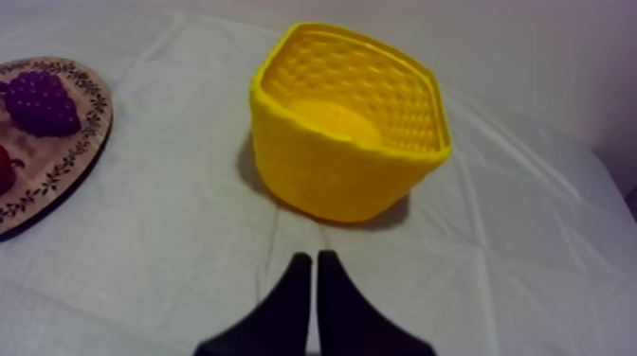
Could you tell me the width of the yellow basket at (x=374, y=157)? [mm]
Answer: It measures about 158 mm.
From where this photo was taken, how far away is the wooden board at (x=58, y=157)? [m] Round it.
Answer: 0.29 m, roughly.
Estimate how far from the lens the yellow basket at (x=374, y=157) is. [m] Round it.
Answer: It's 0.27 m away.
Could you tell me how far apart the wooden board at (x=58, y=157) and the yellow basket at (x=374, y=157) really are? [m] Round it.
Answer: Close to 0.30 m.
